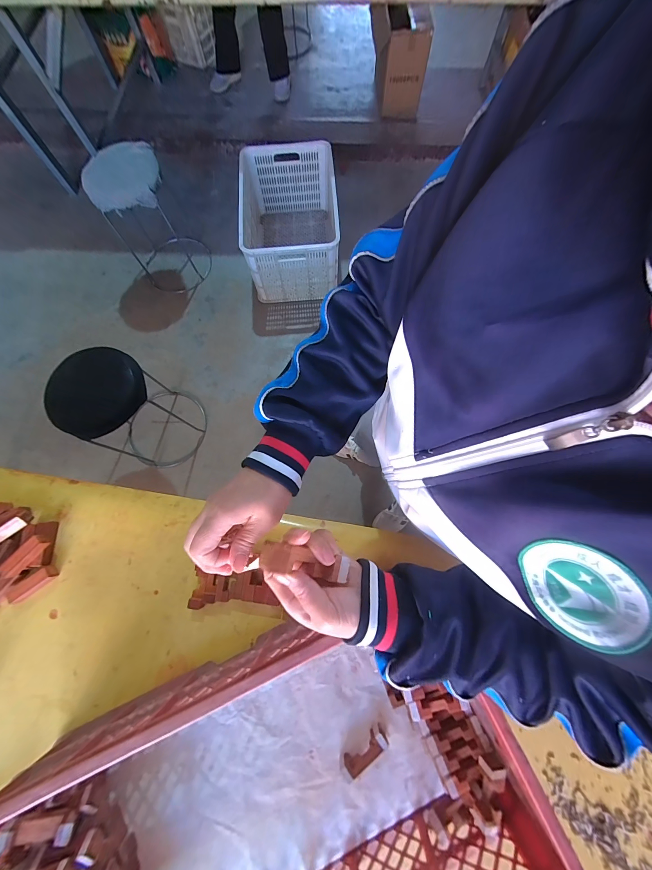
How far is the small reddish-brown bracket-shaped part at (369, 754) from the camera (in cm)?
46.3
